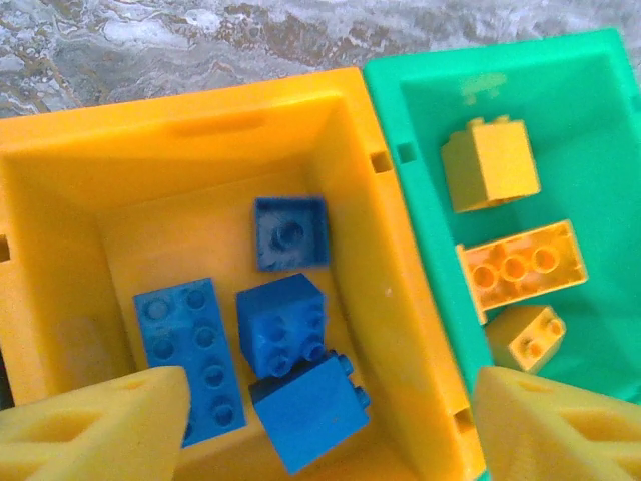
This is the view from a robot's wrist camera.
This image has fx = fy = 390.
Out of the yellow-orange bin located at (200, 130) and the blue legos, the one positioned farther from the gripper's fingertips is the yellow-orange bin.
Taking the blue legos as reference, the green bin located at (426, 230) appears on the right side in the photo.
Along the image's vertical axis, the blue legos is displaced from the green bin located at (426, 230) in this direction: down.
